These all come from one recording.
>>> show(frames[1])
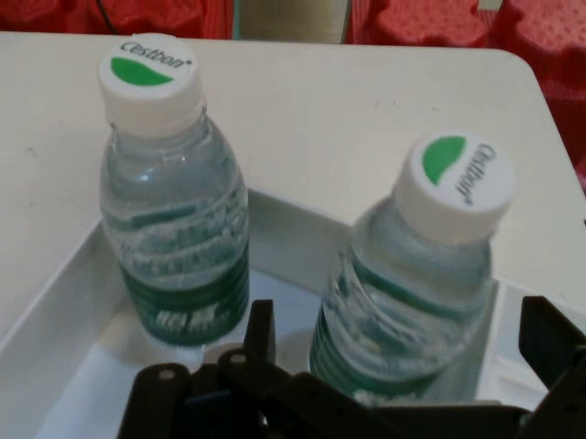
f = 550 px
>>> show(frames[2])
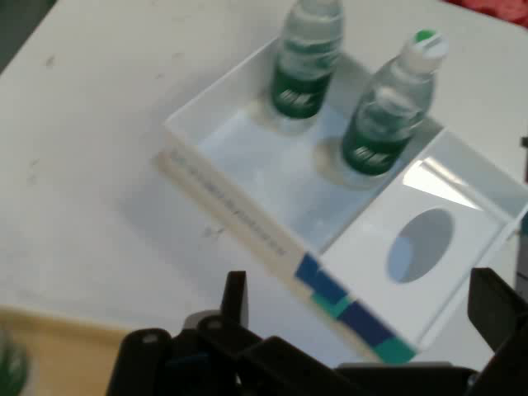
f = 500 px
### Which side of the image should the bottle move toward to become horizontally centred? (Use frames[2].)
left

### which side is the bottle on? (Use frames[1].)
left

